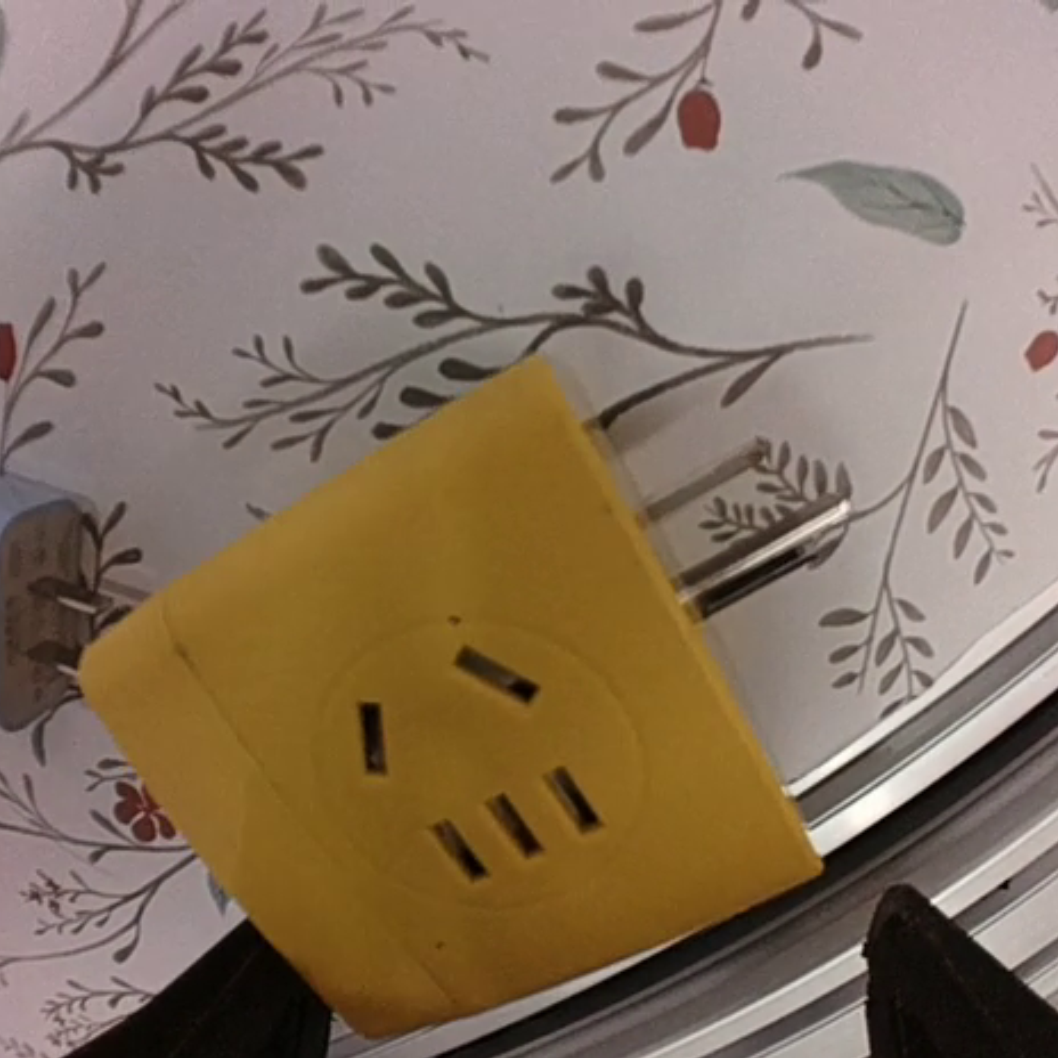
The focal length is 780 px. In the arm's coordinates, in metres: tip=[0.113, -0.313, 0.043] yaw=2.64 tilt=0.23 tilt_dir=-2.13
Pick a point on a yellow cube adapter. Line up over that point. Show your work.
Yellow cube adapter: pixel (432, 717)
Where the gripper would land: (594, 784)
Gap right in the image ≈ -0.015 m
Gap up in the image ≈ 0.041 m
Image right, in the arm's axes = (cos(yaw), sin(yaw)) = (cos(2.64), sin(2.64)) = (-0.877, 0.481)
Image up, in the arm's axes = (-sin(yaw), cos(yaw)) = (-0.481, -0.877)
Move = gap right × image right + gap up × image up = -0.015 × (-0.877, 0.481) + 0.041 × (-0.481, -0.877) = (-0.007, -0.043) m
Target = tip + move = (0.113, -0.313) + (-0.007, -0.043) = (0.106, -0.356) m
Length of the move = √((-0.007)² + (-0.043)²) = 0.044 m
Already lined up (within 0.02 m)? 0.044 ≥ 0.02, so no
